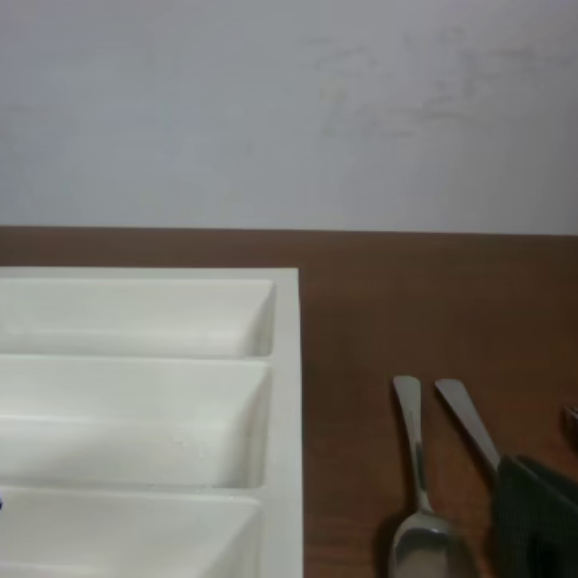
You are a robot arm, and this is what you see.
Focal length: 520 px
From the middle of the image, which direction, right or left, should a sideways sweep go so that it meets the metal spoon at <429, 554> on its way to the border? right
If the camera pans right, will the tray at <105, 374> drift toward the middle of the frame? no
